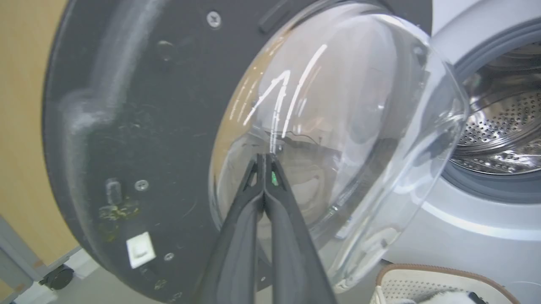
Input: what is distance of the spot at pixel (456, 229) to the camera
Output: ~0.447 meters.
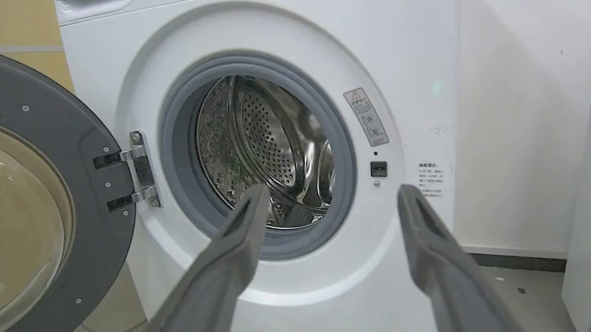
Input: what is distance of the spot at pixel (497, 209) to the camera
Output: ~0.850 meters.
